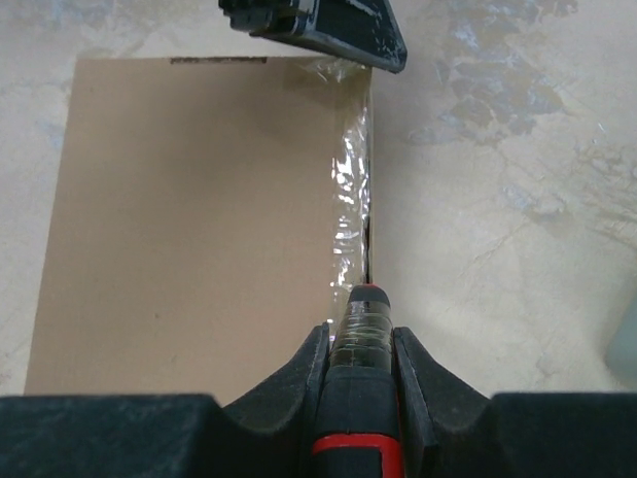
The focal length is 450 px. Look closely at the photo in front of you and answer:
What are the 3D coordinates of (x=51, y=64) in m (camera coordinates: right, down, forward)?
(-0.207, -0.136, 0.376)

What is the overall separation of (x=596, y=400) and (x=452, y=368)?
26.9cm

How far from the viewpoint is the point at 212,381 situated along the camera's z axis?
0.241 meters

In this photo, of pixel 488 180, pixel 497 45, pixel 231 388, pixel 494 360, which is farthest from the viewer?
pixel 497 45

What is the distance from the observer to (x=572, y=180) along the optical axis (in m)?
0.295

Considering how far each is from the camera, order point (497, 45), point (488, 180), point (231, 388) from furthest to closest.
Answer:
1. point (497, 45)
2. point (488, 180)
3. point (231, 388)

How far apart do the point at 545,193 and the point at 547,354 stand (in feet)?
0.362

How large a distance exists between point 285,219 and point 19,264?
21.7 centimetres

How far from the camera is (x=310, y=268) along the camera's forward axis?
0.245 meters

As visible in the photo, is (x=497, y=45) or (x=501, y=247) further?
(x=497, y=45)

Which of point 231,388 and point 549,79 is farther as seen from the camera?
point 549,79

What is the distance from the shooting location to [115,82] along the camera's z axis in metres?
0.288

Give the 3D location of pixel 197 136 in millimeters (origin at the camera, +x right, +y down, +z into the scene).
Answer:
(-70, -60, 272)

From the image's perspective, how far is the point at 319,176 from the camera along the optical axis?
0.256 m

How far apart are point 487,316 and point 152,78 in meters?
0.258

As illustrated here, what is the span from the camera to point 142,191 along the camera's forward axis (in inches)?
10.65

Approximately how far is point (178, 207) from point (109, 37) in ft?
0.646

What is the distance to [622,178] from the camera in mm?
290

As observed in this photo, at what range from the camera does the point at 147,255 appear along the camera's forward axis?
0.262 meters

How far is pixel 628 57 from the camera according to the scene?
1.008 feet

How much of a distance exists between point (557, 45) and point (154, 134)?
0.290 meters

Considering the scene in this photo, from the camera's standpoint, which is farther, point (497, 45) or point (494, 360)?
point (497, 45)

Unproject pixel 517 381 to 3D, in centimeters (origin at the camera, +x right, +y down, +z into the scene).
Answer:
(12.8, 9.2, 27.4)
